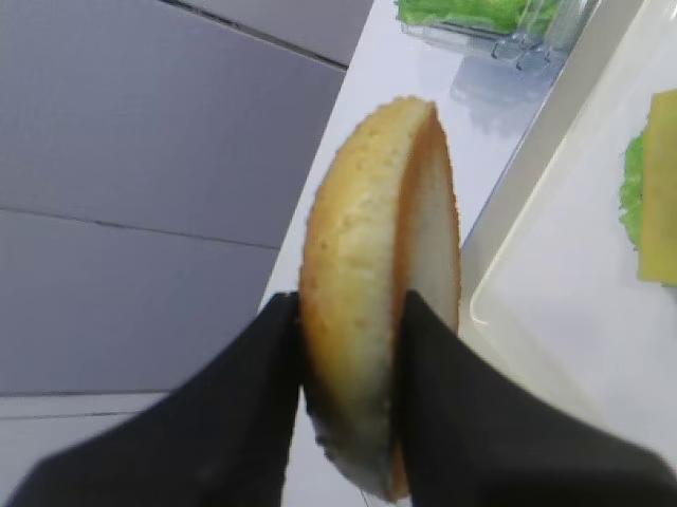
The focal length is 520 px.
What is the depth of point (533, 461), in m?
0.06
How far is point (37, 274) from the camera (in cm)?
92.3
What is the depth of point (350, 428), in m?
0.10
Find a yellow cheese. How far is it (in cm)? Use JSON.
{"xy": [659, 200], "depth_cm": 24.4}
